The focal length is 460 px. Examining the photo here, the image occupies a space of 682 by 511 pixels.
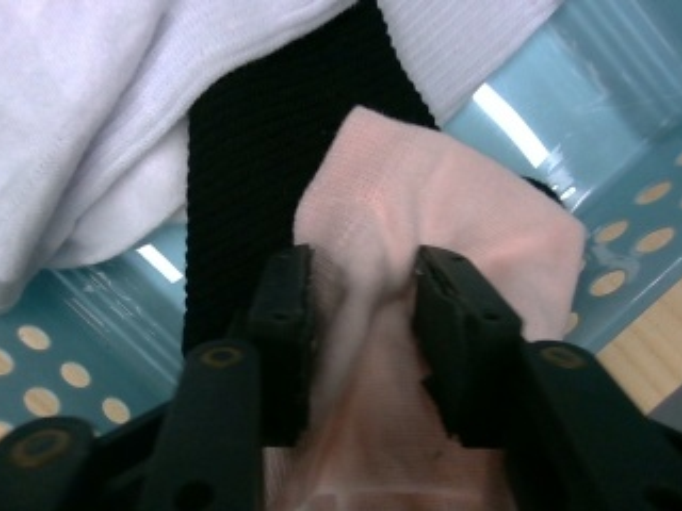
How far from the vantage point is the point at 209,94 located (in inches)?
4.45

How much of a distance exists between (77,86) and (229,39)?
0.038 meters

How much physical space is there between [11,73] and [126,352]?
3.34 inches

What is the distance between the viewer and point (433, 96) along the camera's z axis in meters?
0.138

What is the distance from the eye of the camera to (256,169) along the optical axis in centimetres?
11.7

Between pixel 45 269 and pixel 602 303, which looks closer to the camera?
pixel 602 303

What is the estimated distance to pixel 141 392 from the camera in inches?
5.59

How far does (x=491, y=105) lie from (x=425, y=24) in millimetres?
31

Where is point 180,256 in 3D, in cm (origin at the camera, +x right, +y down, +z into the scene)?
(-5.1, 0.0, 14.4)

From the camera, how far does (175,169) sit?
0.406 feet

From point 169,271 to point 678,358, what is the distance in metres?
0.131

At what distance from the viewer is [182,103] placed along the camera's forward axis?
0.376 feet

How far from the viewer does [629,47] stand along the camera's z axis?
0.143m

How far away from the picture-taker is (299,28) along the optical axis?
0.375 feet

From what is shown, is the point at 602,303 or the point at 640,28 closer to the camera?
the point at 602,303

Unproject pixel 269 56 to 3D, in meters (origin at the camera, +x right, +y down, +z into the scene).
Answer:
(-0.018, -0.050, 0.114)
